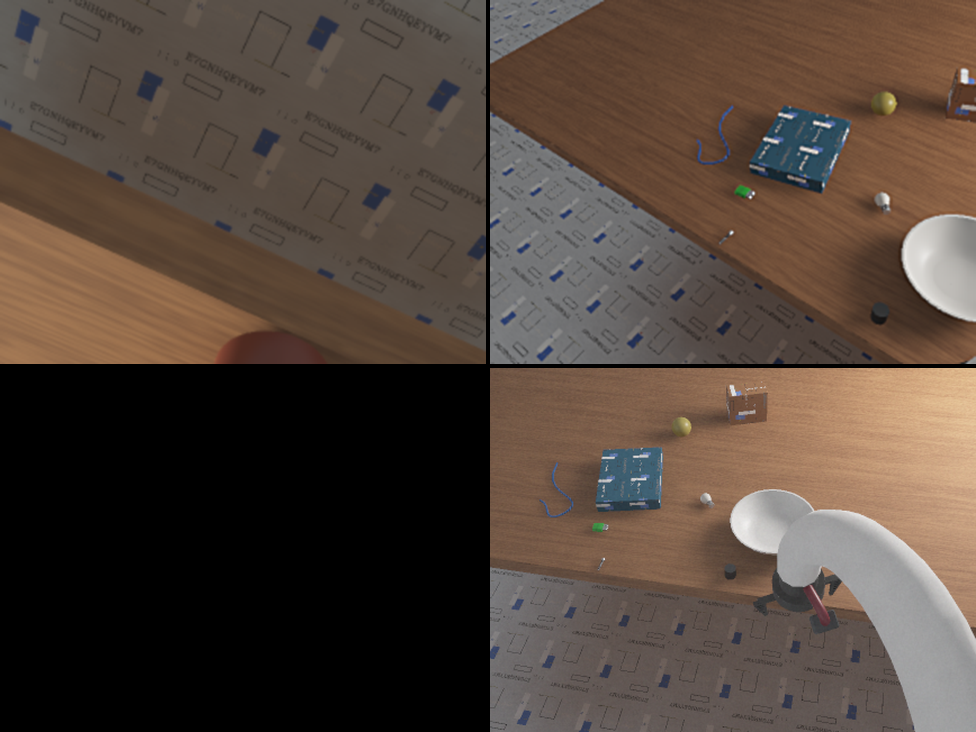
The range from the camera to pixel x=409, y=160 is 807 millimetres.
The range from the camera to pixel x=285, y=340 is 180 millimetres.
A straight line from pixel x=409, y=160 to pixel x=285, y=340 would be 664 millimetres long.
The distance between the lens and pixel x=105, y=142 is 886 millimetres.
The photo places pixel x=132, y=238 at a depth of 183 millimetres.
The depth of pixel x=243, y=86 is 803 millimetres.
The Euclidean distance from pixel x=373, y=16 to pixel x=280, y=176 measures 249 millimetres.
